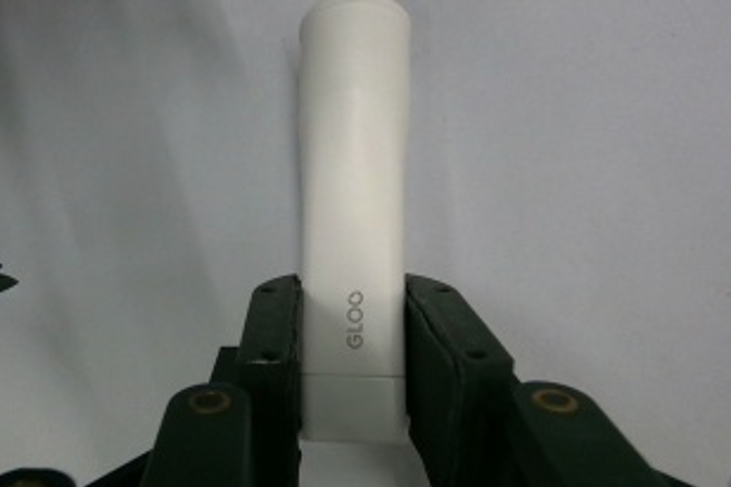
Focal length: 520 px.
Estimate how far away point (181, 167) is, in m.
0.128
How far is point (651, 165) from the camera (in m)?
0.117
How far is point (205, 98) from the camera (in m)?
0.132
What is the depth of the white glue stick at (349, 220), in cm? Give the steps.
Physical span ≈ 1.7 cm
Edges: (305, 220), (402, 221)
Span in pixels = √((402 - 305)² + (221 - 220)²) = 97 px
Depth = focal length × physical span / span in pixels = 520 × 1.7 / 97 = 9.1 cm
